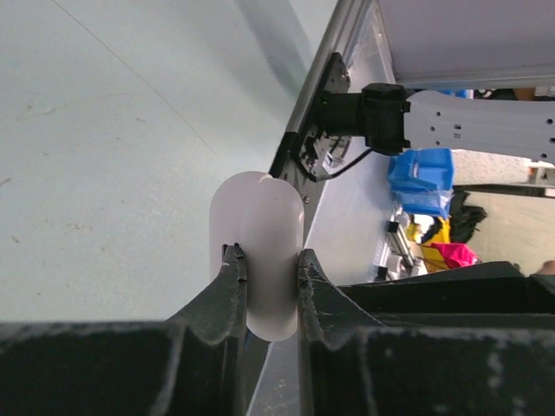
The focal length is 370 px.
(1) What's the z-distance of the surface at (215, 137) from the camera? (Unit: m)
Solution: About 0.386m from the camera.
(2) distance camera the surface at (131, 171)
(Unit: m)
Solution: Roughly 0.307m.
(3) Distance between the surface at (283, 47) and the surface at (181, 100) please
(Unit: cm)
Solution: My estimate is 18.7cm.
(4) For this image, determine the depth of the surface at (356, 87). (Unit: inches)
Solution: Close to 26.4in.
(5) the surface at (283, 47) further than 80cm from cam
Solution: no
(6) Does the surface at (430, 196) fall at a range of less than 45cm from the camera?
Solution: no
